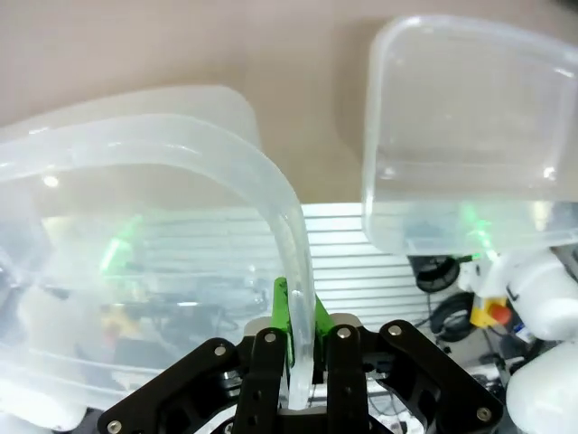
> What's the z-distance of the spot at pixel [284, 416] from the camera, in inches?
3.0
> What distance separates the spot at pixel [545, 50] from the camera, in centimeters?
25.6
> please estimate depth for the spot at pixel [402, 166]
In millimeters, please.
350
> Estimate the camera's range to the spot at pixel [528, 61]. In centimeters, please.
26.8
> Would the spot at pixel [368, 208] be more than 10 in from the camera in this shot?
Yes.
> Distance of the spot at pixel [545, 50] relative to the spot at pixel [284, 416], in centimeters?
42.3
